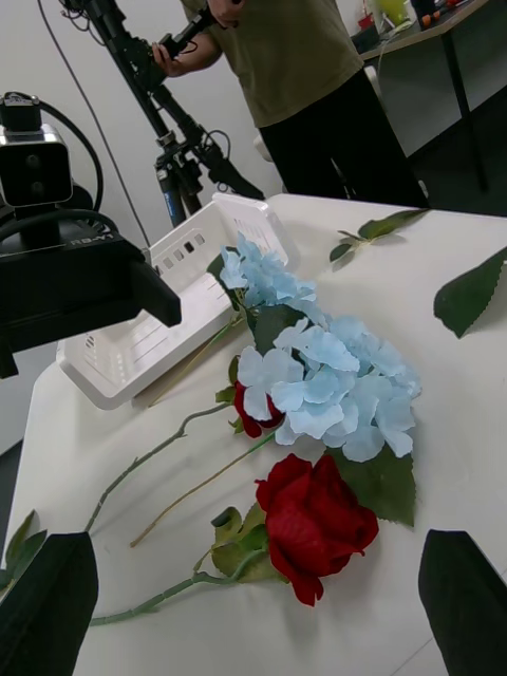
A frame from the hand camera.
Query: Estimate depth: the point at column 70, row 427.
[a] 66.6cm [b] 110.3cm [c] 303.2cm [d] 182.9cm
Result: [a] 66.6cm
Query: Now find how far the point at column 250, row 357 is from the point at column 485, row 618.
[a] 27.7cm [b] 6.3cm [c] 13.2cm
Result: [a] 27.7cm
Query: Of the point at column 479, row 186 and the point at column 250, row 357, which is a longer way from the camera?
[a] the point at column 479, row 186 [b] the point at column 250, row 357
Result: [a] the point at column 479, row 186
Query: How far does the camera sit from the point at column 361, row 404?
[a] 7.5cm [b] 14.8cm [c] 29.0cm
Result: [c] 29.0cm
